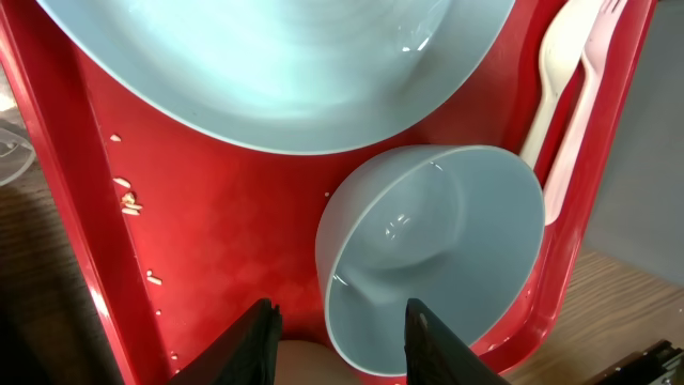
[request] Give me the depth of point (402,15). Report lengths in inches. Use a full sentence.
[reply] The depth of point (402,15) is 6.0in.
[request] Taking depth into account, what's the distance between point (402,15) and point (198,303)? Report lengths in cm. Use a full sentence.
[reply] Measured in 3D, the distance from point (402,15) to point (198,303) is 16.4cm.
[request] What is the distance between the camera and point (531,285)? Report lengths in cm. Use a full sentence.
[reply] From the viewpoint of this photo, point (531,285) is 28.1cm away.
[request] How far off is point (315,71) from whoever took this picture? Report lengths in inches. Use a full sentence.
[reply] From the viewpoint of this photo, point (315,71) is 5.8in away.
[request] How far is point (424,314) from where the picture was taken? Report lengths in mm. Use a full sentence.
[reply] The z-distance from the camera to point (424,314) is 81mm.
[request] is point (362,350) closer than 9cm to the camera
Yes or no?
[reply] No
